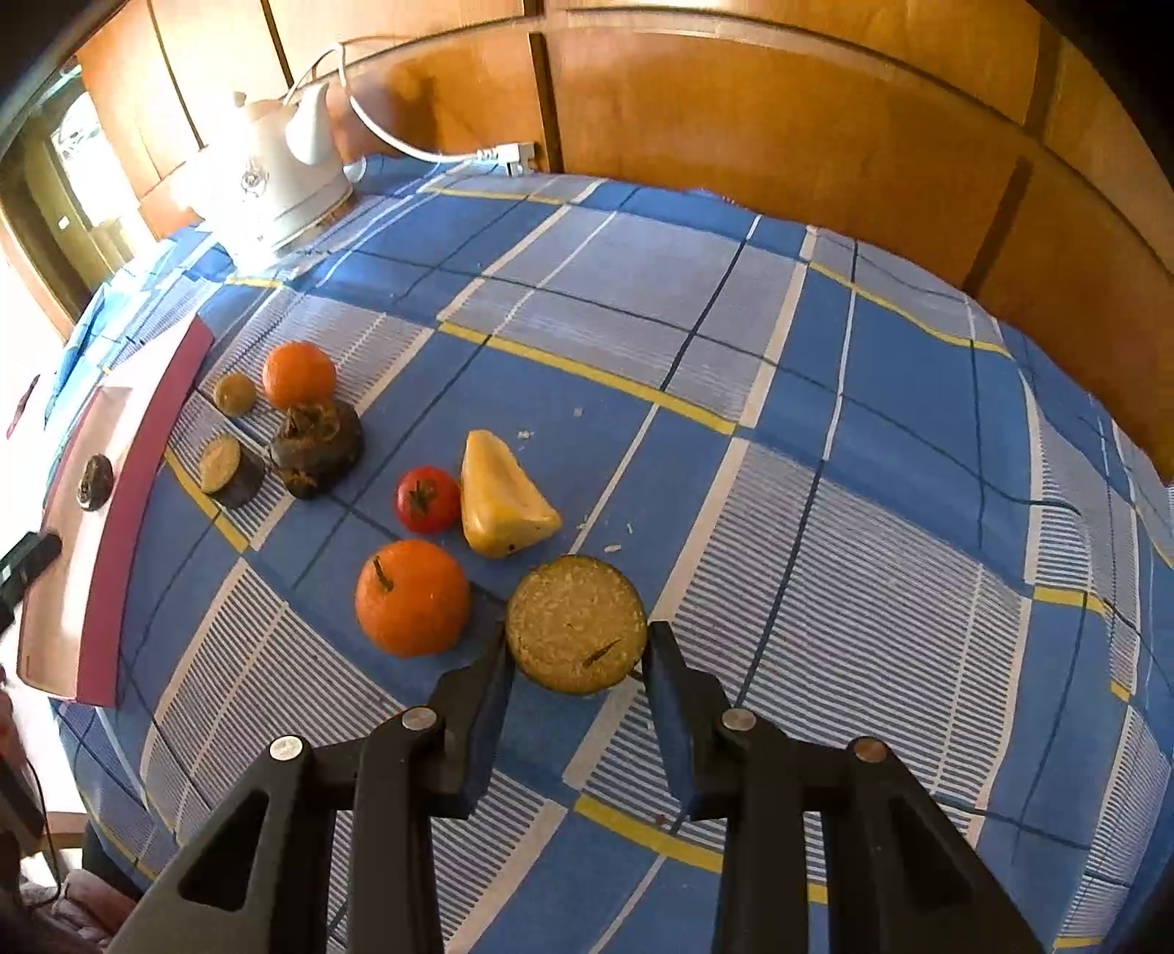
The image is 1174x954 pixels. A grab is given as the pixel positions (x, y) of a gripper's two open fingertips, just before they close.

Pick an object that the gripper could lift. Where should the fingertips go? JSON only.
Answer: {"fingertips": [[282, 505], [363, 401]]}

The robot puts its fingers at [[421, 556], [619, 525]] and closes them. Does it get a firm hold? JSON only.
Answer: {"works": false, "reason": "blocked"}

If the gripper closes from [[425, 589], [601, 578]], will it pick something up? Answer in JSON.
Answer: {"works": false, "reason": "slips"}

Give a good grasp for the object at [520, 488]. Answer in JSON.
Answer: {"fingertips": [[450, 516], [583, 508]]}

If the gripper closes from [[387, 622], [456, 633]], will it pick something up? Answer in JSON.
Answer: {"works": false, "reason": "too_narrow"}

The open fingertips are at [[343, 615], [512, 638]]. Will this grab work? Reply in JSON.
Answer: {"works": true}

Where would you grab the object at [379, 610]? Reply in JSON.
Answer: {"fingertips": [[349, 594], [512, 616]]}

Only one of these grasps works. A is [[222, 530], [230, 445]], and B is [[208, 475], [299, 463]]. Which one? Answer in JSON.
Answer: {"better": "A", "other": "blocked"}

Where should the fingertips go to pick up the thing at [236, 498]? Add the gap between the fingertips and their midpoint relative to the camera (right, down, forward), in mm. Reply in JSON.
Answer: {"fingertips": [[210, 522], [267, 437]], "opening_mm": 55, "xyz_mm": [-176, -17, 185]}

